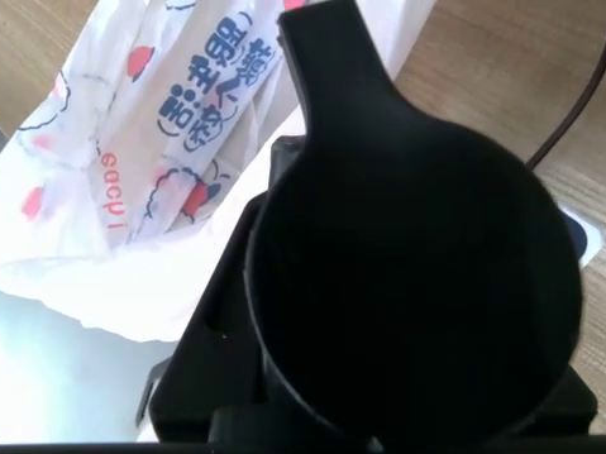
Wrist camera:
[request] Please determine how far apart pixel (194, 52) and pixel (127, 272) are. (in centimetres)
[reply] 18.1 cm
[request] Can you see whether pixel (604, 200) or pixel (225, 29) is farther from the camera?
[reply] Pixel (225, 29)
[request] Estimate the camera's range to pixel (194, 52). (in centimetres)
[reply] 31.3 cm
[request] Depth estimate for pixel (127, 272), please. (in centimetres)
[reply] 22.2 cm
[request] Pixel (70, 339) is less than 90 cm from camera, true? True or false?
[reply] False
[request] Camera-wise, pixel (91, 291) or pixel (130, 390), which is closer?
[reply] Pixel (91, 291)
[request] Determine the distance from pixel (225, 29) to pixel (604, 200). (in centimetres)
[reply] 27.1 cm
